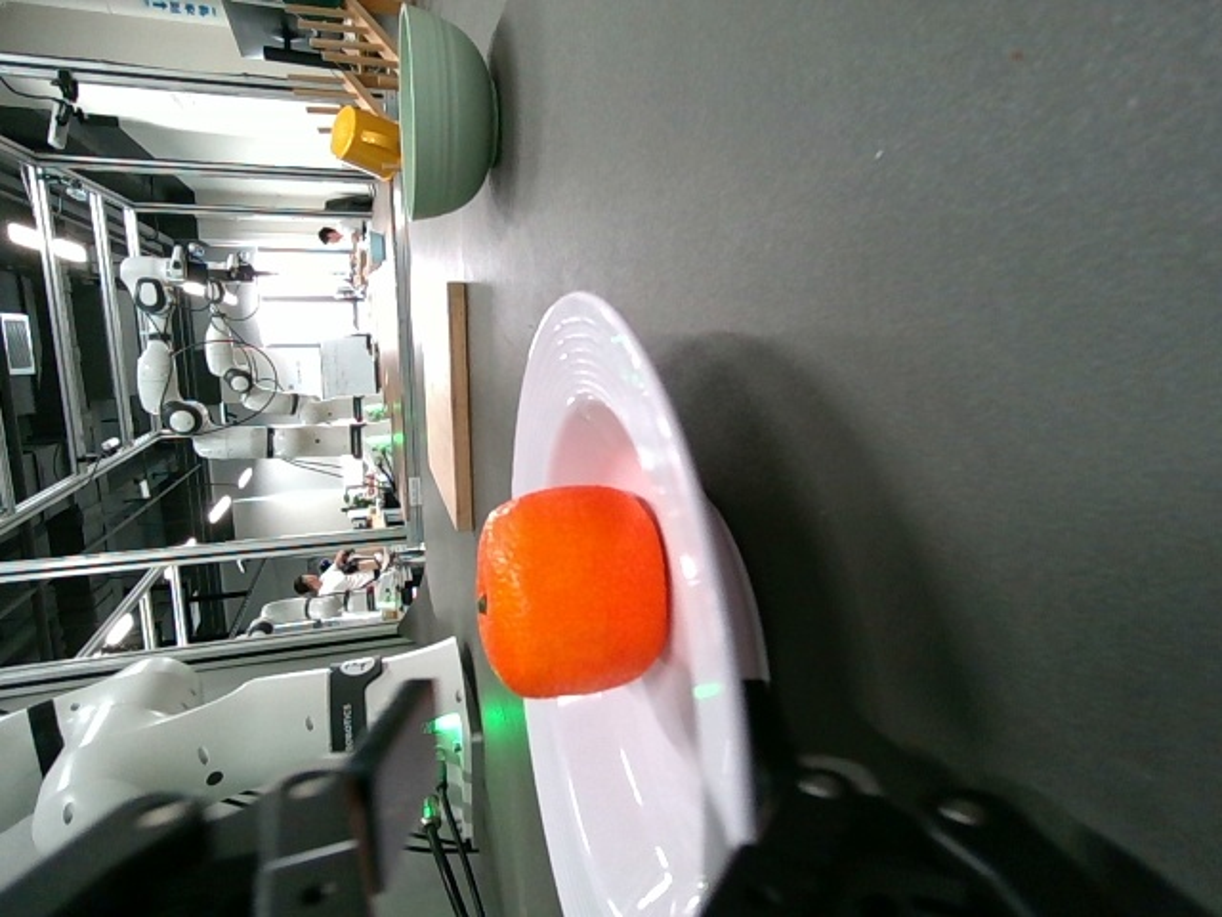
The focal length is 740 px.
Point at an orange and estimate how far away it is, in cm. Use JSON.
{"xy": [573, 589], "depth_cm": 21.3}
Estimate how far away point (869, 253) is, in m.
0.142
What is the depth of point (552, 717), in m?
0.292
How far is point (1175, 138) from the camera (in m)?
0.088
